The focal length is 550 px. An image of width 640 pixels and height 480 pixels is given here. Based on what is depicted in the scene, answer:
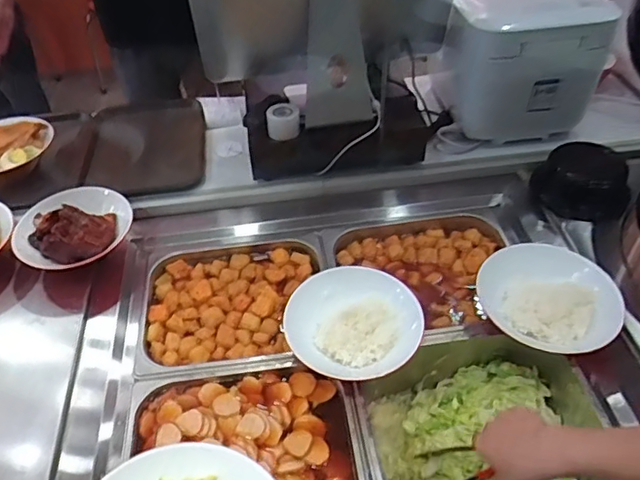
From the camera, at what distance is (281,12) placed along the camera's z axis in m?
1.024

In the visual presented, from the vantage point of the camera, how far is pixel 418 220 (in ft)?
3.430

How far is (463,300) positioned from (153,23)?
1140mm

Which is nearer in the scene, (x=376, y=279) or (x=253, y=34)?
(x=376, y=279)

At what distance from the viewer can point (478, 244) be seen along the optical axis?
3.343 feet

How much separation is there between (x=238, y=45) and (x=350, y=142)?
0.360 m

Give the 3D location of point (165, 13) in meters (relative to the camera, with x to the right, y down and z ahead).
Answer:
(-0.430, -0.629, 1.500)

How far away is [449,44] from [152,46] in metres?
0.802

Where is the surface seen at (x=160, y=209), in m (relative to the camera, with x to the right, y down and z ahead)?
(-0.305, -0.058, 1.033)

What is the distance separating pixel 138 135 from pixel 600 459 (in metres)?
0.992

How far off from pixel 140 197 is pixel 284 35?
43.7 cm

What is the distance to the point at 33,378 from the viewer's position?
217.1 cm

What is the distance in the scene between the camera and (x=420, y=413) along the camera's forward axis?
2.819ft

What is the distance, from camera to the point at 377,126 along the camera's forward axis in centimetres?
101.9

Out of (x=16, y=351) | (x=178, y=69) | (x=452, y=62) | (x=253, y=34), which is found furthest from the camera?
(x=16, y=351)

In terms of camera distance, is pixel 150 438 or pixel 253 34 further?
pixel 253 34

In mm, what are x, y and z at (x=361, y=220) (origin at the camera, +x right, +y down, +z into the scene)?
(80, -37, 1060)

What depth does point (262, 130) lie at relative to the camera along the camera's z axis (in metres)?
0.998

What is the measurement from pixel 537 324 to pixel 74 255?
736mm

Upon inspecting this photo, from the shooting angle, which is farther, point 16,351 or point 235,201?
point 16,351

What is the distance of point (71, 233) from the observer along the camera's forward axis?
88.6 cm

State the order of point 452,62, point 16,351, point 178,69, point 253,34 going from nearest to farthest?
point 253,34 → point 452,62 → point 178,69 → point 16,351

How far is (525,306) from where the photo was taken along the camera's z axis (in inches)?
32.95
